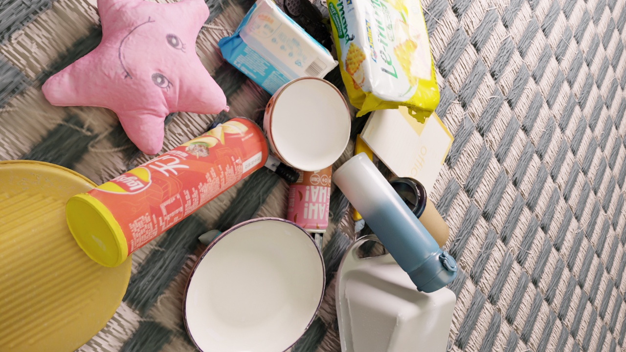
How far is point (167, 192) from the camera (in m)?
0.43
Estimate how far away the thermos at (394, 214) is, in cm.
64.6
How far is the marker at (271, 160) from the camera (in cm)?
58.0
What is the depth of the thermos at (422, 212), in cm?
73.7
